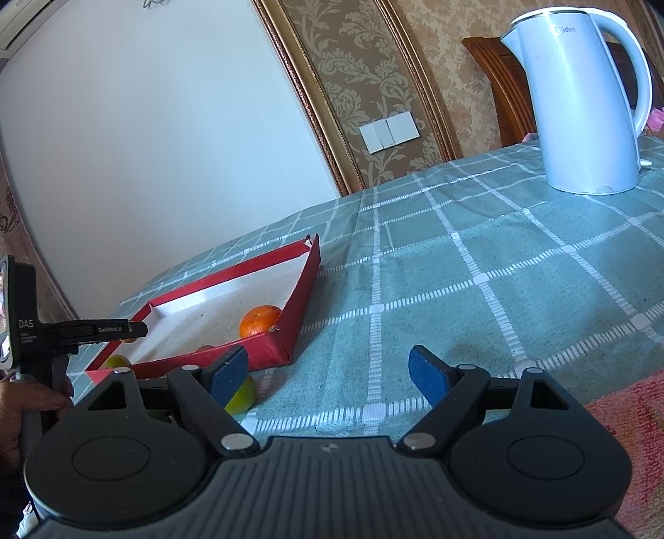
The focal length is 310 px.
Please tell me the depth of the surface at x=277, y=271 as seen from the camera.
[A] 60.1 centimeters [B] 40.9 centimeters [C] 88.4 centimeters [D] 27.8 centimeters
B
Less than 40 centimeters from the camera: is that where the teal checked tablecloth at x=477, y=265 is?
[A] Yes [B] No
A
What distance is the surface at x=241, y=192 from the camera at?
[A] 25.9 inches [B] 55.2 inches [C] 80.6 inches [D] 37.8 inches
D
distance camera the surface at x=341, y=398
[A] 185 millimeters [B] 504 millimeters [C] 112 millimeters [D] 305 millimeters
A
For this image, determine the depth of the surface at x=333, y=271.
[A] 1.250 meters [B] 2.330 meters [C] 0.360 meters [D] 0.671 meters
C
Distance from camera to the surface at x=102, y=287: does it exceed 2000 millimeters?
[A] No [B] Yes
A
